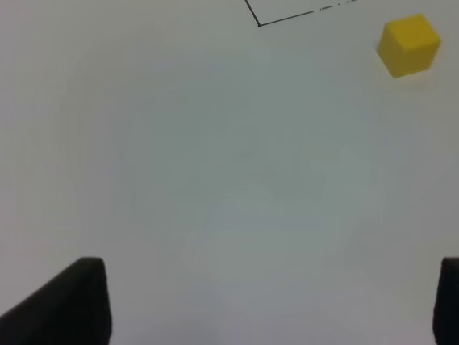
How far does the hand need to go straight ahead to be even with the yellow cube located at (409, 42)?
37.6 centimeters

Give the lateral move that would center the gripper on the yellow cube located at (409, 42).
14.0 centimeters right

